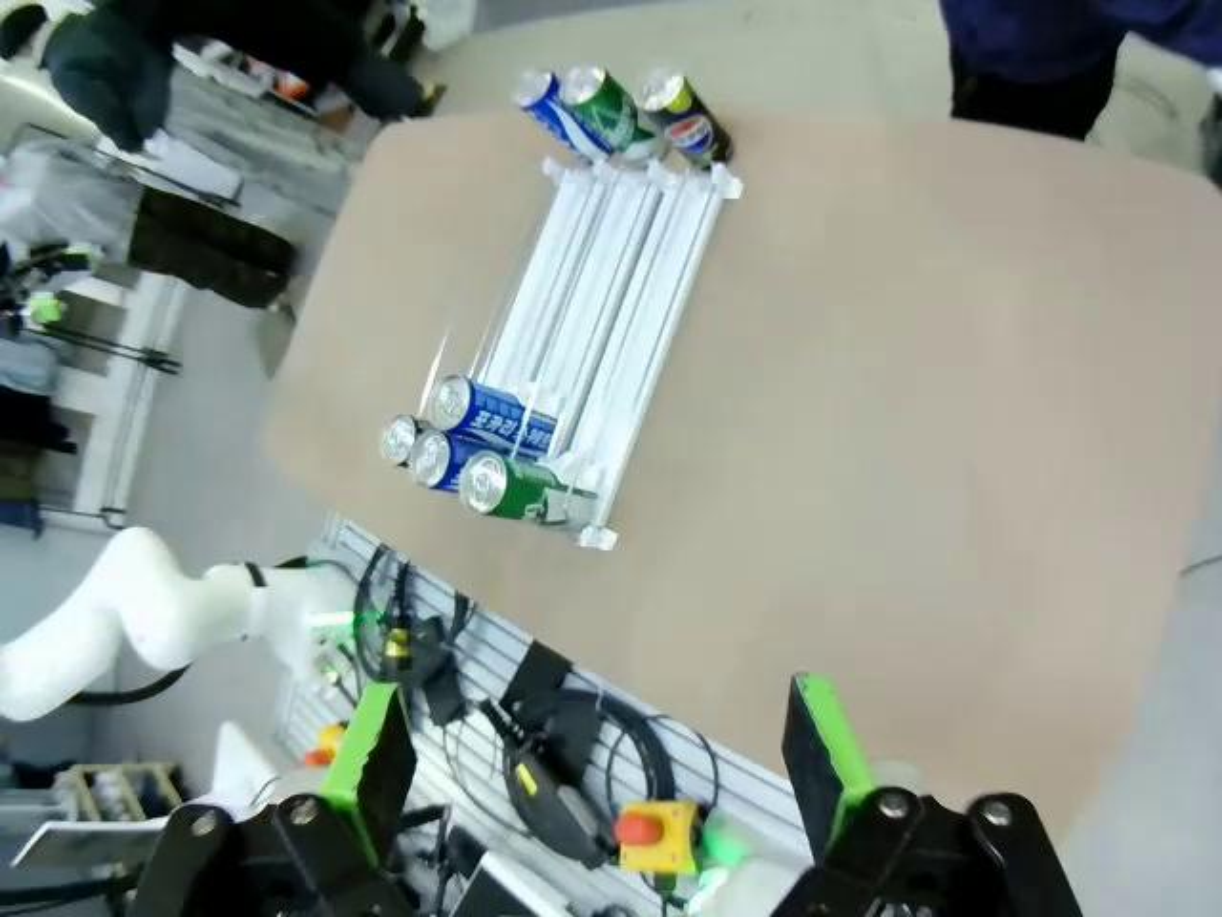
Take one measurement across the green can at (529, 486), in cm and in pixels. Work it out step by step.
True size ~ 4.6 cm
Endpoints: (521, 518), (535, 465)
Size in pixels = sqrt((535 - 521)**2 + (518 - 465)**2) = 55 px
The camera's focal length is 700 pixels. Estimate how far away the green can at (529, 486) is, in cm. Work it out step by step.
Depth = focal length * true size / size in pixels = 700 * 4.6 / 55 = 58.5 cm
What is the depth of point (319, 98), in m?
2.764
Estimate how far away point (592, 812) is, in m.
0.759
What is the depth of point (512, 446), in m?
0.660
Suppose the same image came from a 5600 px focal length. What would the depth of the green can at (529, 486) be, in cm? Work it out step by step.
Depth = focal length * true size / size in pixels = 5600 * 4.6 / 55 = 468.4 cm
